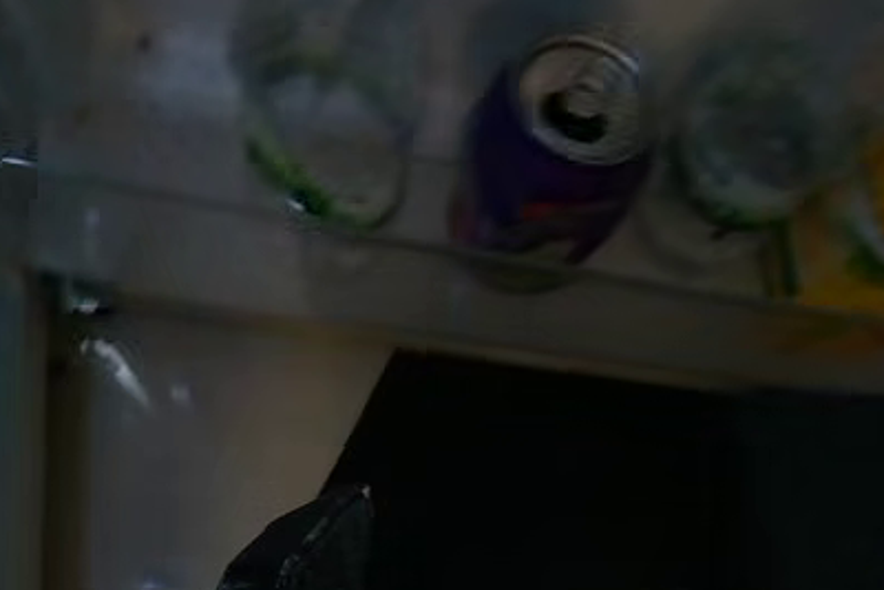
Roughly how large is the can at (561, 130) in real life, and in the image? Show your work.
Real size ~ 8.1 cm
Edge pixels: (535, 259), (581, 36)
Size in the image = sqrt((581 - 535)**2 + (259 - 36)**2) = 228 px
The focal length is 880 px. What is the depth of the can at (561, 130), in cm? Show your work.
Depth = focal length * real size / size in the image = 880 * 8.1 / 228 = 31.3 cm
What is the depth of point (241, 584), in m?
0.083
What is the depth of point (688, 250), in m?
0.379
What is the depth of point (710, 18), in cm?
30.0
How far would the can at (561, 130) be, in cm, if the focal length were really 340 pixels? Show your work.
Depth = focal length * real size / size in the image = 340 * 8.1 / 228 = 12.1 cm
